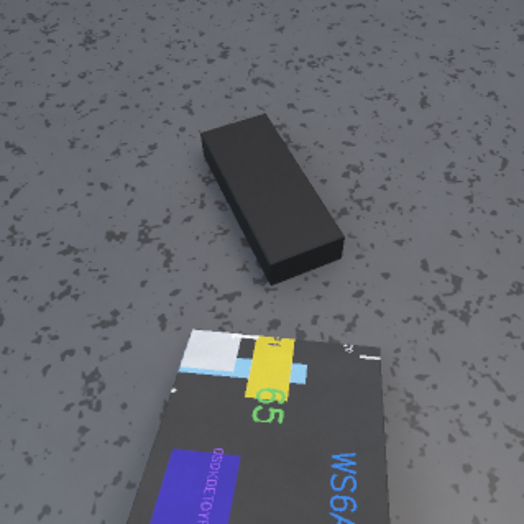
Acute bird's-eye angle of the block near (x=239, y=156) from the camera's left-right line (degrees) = 67
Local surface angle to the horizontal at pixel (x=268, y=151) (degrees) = 0
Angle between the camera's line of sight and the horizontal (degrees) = 56
